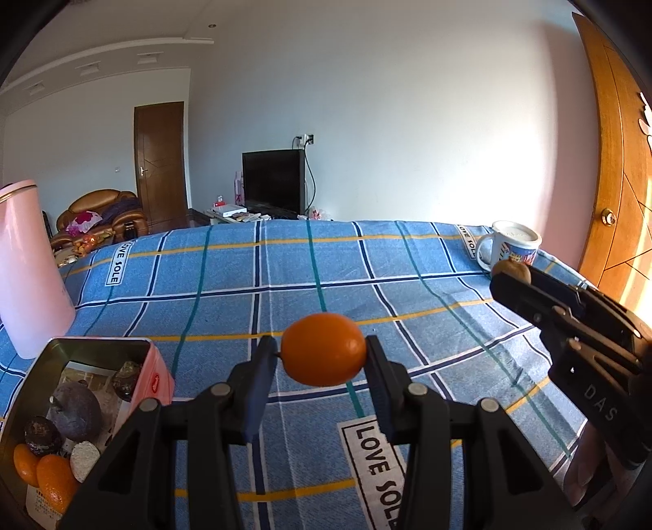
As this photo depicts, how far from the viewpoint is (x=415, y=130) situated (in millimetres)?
1030

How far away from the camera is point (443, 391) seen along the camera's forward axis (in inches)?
7.03

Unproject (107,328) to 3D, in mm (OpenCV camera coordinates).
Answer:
(-264, 62, 223)

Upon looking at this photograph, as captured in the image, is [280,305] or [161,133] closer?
[280,305]

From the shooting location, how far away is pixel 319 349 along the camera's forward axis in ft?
0.330

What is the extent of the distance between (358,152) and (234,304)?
4.375 ft

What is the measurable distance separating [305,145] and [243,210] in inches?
32.33

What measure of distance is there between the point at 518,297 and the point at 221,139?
3.146 metres

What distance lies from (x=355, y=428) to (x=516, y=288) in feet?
0.459

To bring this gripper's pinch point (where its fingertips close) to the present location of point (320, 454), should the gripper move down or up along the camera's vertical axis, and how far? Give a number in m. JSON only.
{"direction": "down", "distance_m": 0.082}

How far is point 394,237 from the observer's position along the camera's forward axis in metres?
0.390

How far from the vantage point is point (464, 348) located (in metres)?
0.223

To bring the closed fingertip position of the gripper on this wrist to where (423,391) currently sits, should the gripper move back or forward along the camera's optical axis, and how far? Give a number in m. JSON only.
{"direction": "back", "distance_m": 0.057}

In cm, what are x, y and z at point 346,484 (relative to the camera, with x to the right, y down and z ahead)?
(1.7, 12.8, 11.5)

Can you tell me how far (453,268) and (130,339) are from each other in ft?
1.464

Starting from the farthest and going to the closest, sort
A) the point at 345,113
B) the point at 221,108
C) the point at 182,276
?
the point at 221,108, the point at 345,113, the point at 182,276

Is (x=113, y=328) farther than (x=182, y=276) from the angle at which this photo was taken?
No

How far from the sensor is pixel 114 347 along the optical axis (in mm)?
155

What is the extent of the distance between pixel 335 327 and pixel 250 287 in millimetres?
223

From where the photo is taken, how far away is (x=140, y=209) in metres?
2.552

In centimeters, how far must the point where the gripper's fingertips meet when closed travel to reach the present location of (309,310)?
15.3

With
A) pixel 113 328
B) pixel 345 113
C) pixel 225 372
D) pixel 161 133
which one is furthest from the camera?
pixel 161 133

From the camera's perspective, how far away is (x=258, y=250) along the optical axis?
344 millimetres

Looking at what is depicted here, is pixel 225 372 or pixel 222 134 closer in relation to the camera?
pixel 225 372

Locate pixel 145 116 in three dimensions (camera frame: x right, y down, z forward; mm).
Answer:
(-2769, -2594, 2614)

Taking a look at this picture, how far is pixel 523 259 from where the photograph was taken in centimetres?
30.4

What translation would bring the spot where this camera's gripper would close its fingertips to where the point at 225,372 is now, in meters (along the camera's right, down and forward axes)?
(-0.081, 0.046, 0.065)
